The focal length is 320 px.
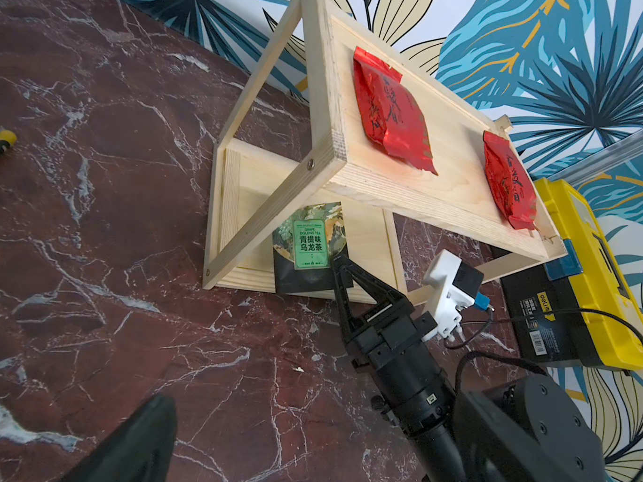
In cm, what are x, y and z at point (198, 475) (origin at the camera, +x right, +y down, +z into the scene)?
(-10.5, 18.6, 27.5)

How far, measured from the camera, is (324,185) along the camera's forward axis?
0.186 meters

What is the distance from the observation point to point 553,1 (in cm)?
46.3

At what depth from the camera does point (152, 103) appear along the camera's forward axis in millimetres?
374

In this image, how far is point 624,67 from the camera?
564 mm

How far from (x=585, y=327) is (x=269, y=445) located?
58.7cm

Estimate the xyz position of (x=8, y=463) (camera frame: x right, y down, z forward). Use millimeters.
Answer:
(-212, 140, 214)

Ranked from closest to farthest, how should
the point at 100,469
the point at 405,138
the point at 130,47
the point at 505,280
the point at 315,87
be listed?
the point at 100,469, the point at 315,87, the point at 405,138, the point at 130,47, the point at 505,280

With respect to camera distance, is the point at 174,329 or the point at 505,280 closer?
the point at 174,329

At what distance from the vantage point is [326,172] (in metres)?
0.175

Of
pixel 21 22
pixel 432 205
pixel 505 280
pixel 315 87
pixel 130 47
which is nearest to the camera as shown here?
pixel 315 87

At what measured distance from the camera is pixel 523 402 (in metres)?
0.207

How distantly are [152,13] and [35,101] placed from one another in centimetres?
23.1

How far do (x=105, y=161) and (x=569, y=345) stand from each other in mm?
784

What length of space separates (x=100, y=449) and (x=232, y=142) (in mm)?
363

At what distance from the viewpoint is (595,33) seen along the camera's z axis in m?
0.510

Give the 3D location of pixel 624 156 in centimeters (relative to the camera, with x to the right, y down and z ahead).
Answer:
(68.4, -18.0, 72.0)

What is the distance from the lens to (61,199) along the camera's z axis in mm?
283

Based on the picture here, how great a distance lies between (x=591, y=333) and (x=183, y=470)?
66.5cm

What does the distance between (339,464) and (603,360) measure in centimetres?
50.4

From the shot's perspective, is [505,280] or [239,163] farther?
[505,280]

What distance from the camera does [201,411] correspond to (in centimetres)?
29.3

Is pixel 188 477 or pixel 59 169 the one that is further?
pixel 59 169
